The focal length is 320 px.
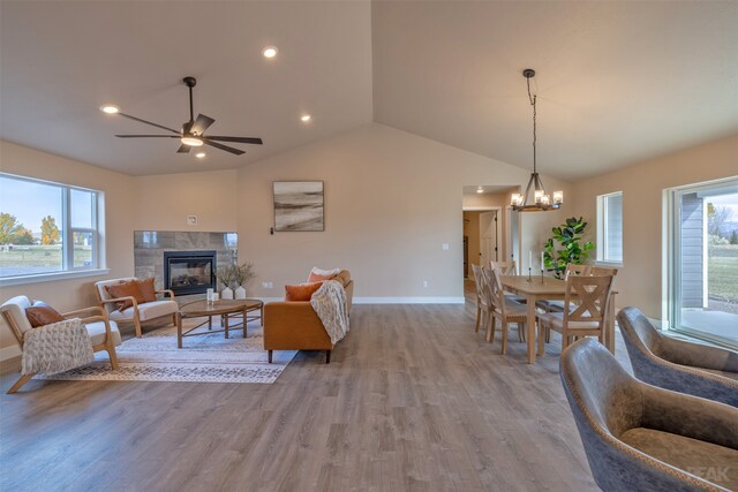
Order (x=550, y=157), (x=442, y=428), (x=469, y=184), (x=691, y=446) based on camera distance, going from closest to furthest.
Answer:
1. (x=691, y=446)
2. (x=442, y=428)
3. (x=550, y=157)
4. (x=469, y=184)

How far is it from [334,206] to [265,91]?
2.85 metres

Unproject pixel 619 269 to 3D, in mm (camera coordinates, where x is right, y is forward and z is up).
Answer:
(4111, 5234, -378)

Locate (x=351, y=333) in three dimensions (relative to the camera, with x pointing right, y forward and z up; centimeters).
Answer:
(-25, 451, -124)

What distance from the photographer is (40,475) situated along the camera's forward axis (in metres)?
1.79

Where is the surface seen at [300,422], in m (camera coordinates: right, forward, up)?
(-0.49, 2.29, -1.27)

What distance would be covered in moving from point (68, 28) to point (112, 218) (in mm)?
3659

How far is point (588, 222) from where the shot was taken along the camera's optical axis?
5.99 meters

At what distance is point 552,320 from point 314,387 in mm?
2497

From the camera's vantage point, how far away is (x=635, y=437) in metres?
1.28

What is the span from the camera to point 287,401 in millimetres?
2596

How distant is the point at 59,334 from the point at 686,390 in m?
4.62

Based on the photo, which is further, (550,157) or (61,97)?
(550,157)

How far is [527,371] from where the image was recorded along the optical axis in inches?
124

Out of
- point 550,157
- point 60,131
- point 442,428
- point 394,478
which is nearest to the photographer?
point 394,478

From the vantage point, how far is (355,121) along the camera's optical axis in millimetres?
6172

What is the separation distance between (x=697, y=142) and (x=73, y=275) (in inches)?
328

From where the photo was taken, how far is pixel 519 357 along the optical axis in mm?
3512

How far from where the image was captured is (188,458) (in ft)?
6.29

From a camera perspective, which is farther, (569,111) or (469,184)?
(469,184)

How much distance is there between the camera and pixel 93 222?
5.06 m

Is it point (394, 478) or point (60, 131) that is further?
point (60, 131)

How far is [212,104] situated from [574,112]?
4585 millimetres
